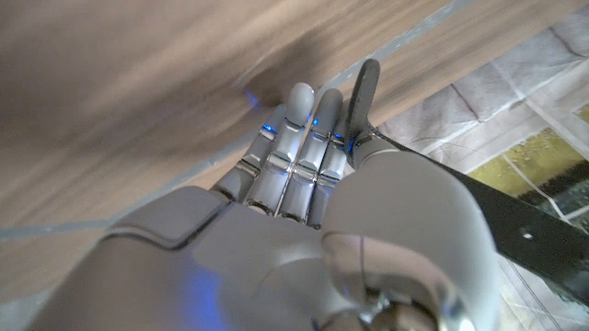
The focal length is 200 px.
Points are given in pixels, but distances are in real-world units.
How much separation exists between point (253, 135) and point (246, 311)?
15.3 centimetres

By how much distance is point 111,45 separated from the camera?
73mm

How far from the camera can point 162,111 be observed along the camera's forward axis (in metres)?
0.111

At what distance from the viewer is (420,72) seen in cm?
25.2

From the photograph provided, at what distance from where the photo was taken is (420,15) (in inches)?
5.77

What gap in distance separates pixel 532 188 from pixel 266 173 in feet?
1.593

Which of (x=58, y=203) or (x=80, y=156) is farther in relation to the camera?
(x=58, y=203)

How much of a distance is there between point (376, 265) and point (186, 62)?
0.345 feet

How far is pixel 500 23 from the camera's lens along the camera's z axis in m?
0.238

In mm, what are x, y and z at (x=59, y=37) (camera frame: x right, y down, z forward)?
(-75, -39, 64)

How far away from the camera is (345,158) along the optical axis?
0.119 m

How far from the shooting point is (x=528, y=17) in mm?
271

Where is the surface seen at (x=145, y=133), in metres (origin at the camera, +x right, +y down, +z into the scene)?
(-0.088, -0.021, 0.119)

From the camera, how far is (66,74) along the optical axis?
74 millimetres

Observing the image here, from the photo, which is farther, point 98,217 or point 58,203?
point 98,217

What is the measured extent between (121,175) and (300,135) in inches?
5.04

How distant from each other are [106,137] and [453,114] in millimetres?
510

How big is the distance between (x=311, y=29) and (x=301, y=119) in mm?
44

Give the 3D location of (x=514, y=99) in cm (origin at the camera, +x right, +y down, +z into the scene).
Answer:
(40.4, -12.6, 38.2)

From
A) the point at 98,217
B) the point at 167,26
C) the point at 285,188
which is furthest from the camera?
the point at 98,217

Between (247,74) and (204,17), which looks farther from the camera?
(247,74)

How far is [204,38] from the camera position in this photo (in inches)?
3.41

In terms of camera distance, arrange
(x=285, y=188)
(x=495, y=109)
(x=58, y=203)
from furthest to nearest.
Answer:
(x=495, y=109) > (x=58, y=203) > (x=285, y=188)
